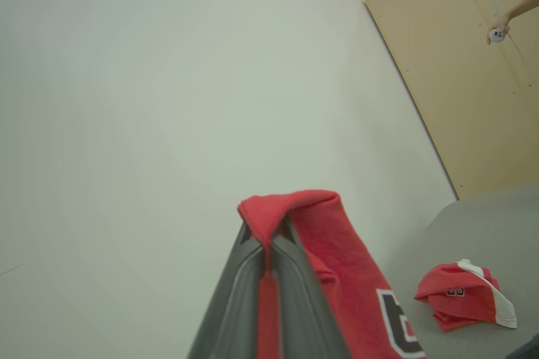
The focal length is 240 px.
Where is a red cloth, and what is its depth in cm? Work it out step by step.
Location: (458, 288)
Edge pixels: (414, 297), (500, 293)
Size in pixels = √((500 - 414)² + (297 - 293)²) = 86 px
Actual size ≈ 16.7 cm
Distance = focal length × actual size / size in pixels = 240 × 16.7 / 86 = 46.6 cm
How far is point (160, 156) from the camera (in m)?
0.784
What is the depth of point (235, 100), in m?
0.973
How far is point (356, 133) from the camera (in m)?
1.343
